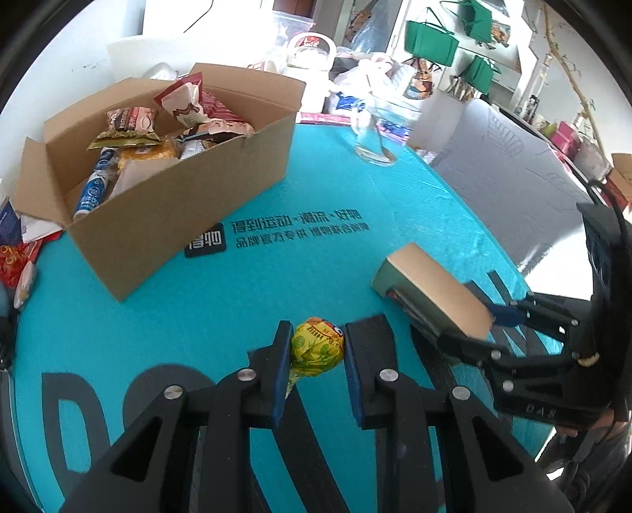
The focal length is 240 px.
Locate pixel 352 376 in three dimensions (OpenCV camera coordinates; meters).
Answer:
(0.014, 0.041, 0.084)

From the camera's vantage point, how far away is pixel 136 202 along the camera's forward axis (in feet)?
0.378

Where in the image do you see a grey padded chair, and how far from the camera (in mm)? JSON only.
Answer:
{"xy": [510, 197], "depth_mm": 401}

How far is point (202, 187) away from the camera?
0.538ft

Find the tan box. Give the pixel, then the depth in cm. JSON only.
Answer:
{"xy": [435, 294], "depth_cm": 15.8}

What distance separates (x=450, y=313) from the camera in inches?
5.87

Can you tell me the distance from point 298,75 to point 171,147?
0.937 feet

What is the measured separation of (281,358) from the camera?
0.090 m

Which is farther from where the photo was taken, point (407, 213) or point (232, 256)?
point (407, 213)

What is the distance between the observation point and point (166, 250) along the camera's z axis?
16.9 cm

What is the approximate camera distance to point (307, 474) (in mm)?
108

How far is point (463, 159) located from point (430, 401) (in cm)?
62.4

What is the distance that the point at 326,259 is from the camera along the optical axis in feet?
0.701

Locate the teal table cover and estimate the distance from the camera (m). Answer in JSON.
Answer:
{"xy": [198, 316], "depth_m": 0.159}

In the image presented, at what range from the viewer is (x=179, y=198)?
5.85 inches

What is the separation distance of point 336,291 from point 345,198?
0.425ft

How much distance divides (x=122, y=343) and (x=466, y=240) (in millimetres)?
389

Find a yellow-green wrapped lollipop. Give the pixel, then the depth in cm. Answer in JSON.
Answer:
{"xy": [317, 345], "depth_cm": 10.3}

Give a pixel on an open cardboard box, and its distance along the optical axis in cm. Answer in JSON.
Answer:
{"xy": [178, 201], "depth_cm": 15.0}

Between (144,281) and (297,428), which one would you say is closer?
(297,428)

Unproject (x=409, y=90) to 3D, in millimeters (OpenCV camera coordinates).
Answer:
(754, -1397, 1445)

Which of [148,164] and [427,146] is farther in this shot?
[427,146]
